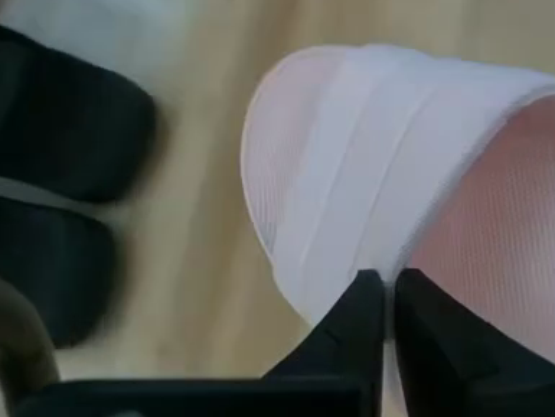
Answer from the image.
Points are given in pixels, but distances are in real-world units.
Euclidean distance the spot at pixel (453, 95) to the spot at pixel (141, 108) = 20.3 centimeters
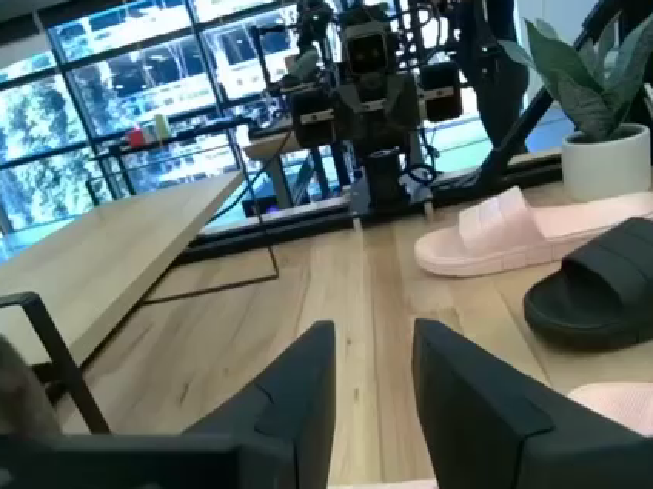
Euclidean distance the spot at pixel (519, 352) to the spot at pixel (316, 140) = 33.5 centimeters
